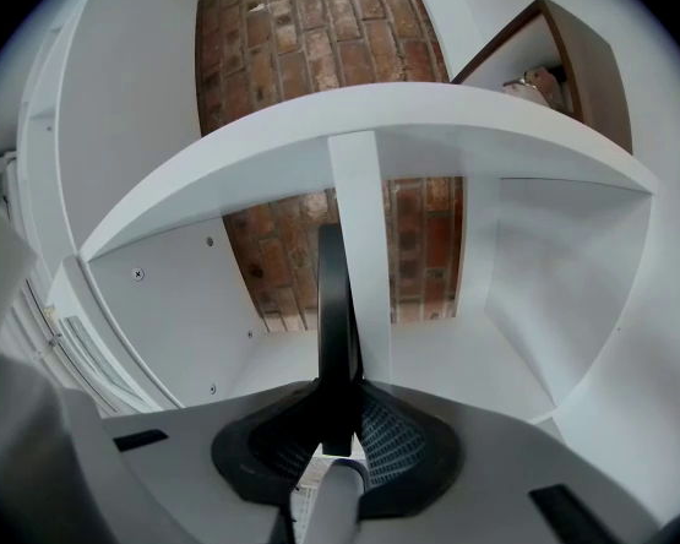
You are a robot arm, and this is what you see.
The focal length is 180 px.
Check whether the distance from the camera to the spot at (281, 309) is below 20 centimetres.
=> nope
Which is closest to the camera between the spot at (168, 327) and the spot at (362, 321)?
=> the spot at (362, 321)
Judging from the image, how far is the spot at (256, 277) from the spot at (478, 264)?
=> 46.1 centimetres
